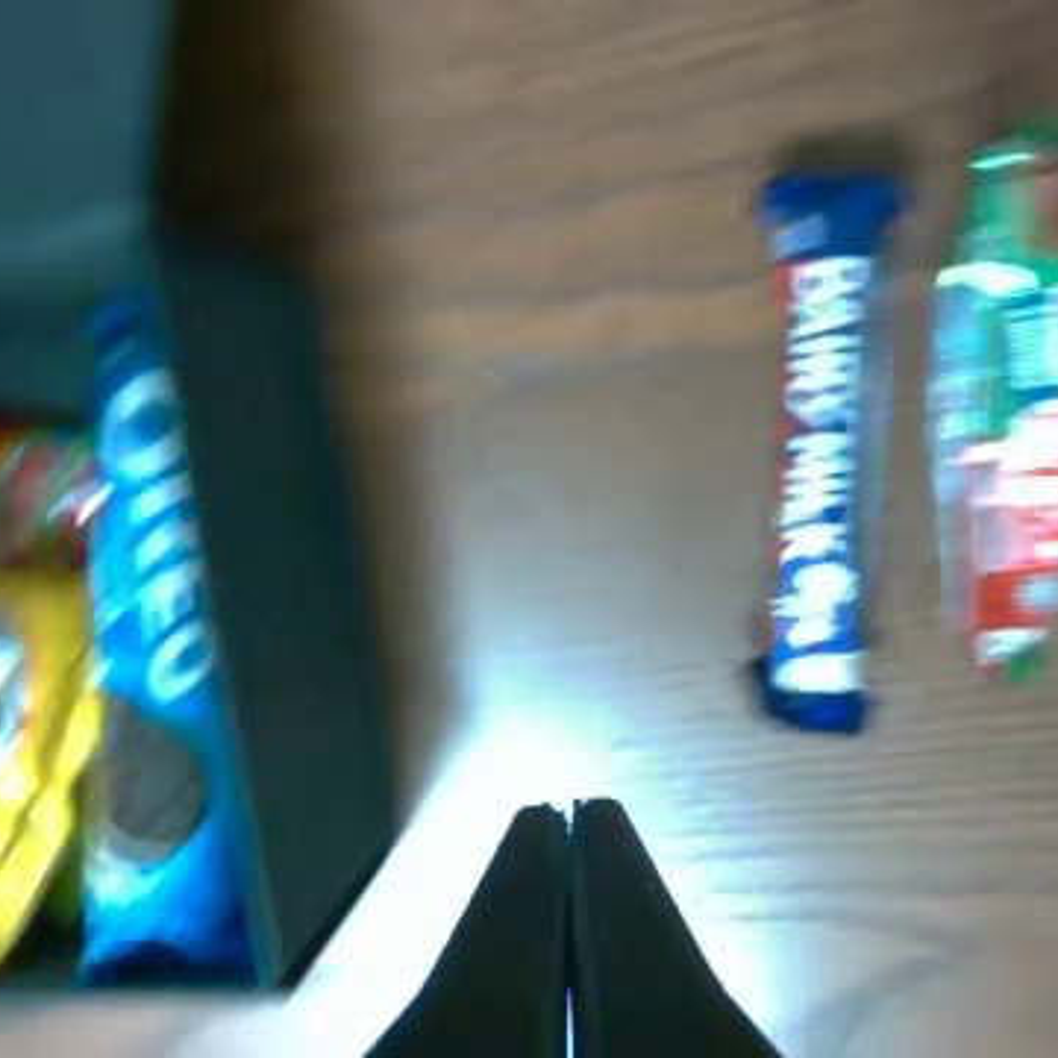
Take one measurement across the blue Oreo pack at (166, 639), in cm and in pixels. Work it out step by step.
True size: about 15.1 cm
Endpoints: (166, 348), (166, 980)
Size in pixels = 980 - 348 = 632 px
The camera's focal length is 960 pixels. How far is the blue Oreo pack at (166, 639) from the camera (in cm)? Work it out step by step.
Distance from the camera = focal length * true size / size in pixels = 960 * 15.1 / 632 = 22.9 cm
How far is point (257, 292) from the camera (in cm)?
25.4
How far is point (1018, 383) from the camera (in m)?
0.23
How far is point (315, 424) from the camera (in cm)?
28.1
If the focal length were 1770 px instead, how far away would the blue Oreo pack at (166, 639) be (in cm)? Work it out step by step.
Distance from the camera = focal length * true size / size in pixels = 1770 * 15.1 / 632 = 42.3 cm
